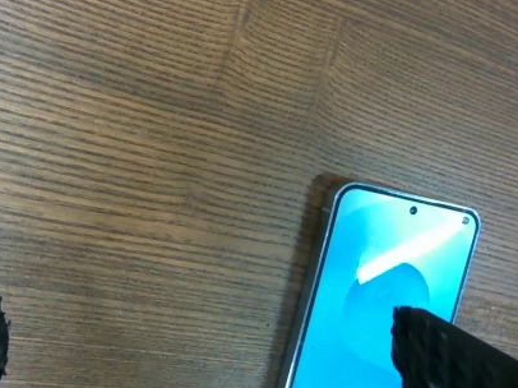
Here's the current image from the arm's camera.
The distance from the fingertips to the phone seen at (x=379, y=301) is 10 centimeters.
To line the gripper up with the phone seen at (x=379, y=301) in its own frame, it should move 7 centimeters right and 4 centimeters down.
